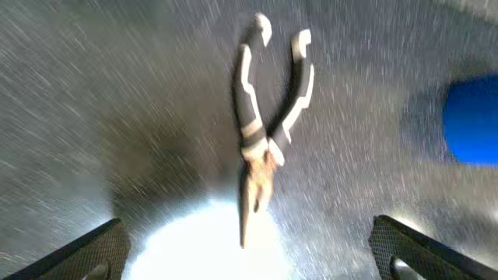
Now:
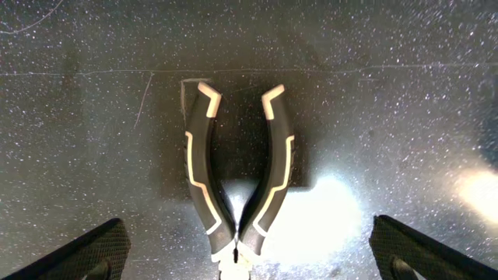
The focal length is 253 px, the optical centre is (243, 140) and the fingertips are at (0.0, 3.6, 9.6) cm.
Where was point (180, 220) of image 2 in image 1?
[219, 124]
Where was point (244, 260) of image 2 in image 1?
[271, 159]
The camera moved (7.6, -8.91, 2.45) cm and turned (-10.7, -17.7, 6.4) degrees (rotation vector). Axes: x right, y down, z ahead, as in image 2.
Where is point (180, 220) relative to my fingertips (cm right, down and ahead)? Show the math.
In image 1: (219, 124)
Lens distortion: small
With the camera's turn undone = (219, 124) rotated by (10.7, 17.7, -6.4) degrees = (294, 73)
Shift in y = 73 - 220 = -147 px
Pixels from centre = 73 - 140 = -67 px
Depth = (focal length × move down - pixels from centre × move ahead) / shift = (253 × (-8.91) - (-67) × 2.45) / (-147) = (-2254.23 - (-164.15)) / (-147) = -2090.08 / (-147) = 14.2 cm
Right of the camera = (x - centre x) × depth / focal length = (180 - 243) × 14.2 / 253 = -3.5 cm
Down from the camera = (y - centre y) × depth / focal length = (220 - 140) × 14.2 / 253 = 4.5 cm
Offset = (right, down, depth) - fingertips = (-3.5, 4.5, 14.2) - (0.0, 3.6, 9.6) = (-3.5, 0.9, 4.6) cm
Between the fingers? no
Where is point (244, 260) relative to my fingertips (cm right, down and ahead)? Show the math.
In image 1: (271, 159)
Lens distortion: small
With the camera's turn undone = (271, 159) rotated by (10.7, 17.7, -6.4) degrees = (356, 103)
Shift in y = 103 - 260 = -157 px
Pixels from centre = 103 - 140 = -37 px
Depth = (focal length × move down - pixels from centre × move ahead) / shift = (253 × (-8.91) - (-37) × 2.45) / (-157) = (-2254.23 - (-90.65)) / (-157) = -2163.58 / (-157) = 13.8 cm
Right of the camera = (x - centre x) × depth / focal length = (244 - 243) × 13.8 / 253 = 0.1 cm
Down from the camera = (y - centre y) × depth / focal length = (260 - 140) × 13.8 / 253 = 6.5 cm
Offset = (right, down, depth) - fingertips = (0.1, 6.5, 13.8) - (0.0, 3.6, 9.6) = (0.1, 2.9, 4.2) cm
Between the fingers? no
